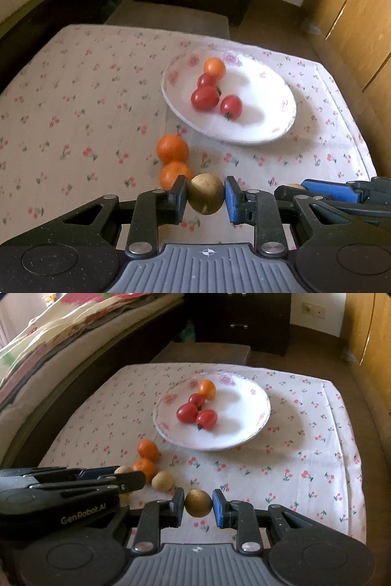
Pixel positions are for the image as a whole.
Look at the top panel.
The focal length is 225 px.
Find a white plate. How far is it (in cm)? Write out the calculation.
Pixel: (272, 119)
Edge pixels: (165, 69), (293, 123)
Size in the image = √((293 − 165)² + (123 − 69)²) = 139 px
Physical size ≈ 18.1 cm
Distance = focal length × physical size ÷ size in the image = 225 × 18.1 ÷ 139 = 29.3 cm
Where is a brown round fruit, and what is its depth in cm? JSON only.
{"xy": [206, 193], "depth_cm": 14.1}
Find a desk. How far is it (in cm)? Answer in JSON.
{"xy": [58, 113], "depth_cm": 23.9}
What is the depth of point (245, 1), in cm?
93.7
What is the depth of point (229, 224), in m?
0.214
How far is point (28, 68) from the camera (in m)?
0.266
